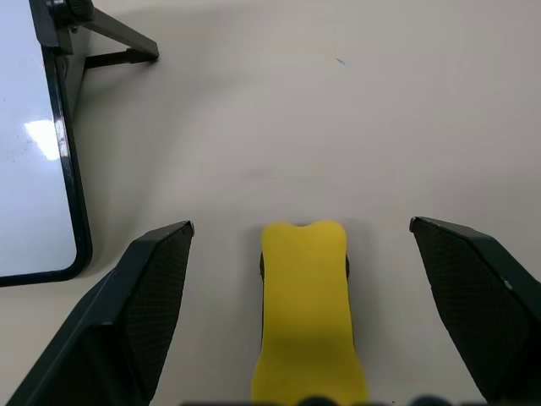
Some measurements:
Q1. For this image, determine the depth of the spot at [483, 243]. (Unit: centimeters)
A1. 7.3 cm.

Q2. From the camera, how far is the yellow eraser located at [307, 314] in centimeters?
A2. 12.0 cm.

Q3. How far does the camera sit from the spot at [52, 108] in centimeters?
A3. 12.7 cm.

